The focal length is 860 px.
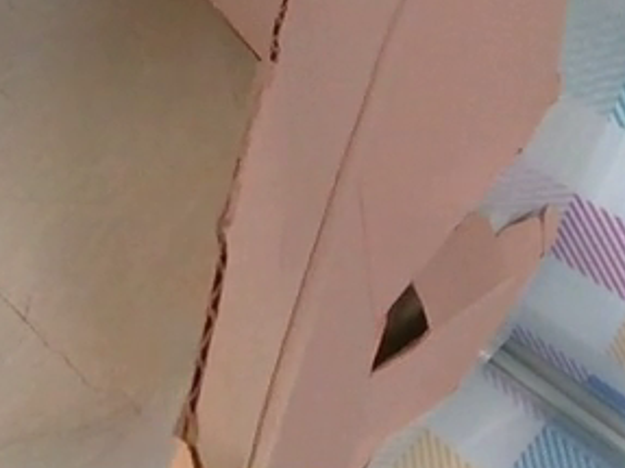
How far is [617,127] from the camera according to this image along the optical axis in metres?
0.675

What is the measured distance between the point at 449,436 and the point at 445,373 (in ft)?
0.904

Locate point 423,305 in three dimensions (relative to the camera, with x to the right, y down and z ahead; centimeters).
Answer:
(5.4, 3.5, 43.0)

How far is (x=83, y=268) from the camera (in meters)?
0.220

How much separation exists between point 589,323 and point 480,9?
587 millimetres

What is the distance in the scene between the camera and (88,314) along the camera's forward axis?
235 mm

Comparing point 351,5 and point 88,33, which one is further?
point 351,5

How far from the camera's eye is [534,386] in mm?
917

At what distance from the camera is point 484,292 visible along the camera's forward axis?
1.565 ft

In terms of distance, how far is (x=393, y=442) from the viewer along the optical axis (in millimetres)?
733

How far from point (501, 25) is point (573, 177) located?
0.339 m

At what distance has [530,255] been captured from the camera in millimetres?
632

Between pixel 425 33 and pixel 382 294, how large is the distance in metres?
0.159

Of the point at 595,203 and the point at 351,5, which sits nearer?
the point at 351,5

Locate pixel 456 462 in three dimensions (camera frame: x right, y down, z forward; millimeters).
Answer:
(143, 230, 889)

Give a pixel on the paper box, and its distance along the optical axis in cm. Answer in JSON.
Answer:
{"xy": [393, 144], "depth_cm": 32.4}

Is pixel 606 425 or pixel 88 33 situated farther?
pixel 606 425

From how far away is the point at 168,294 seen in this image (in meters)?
0.265
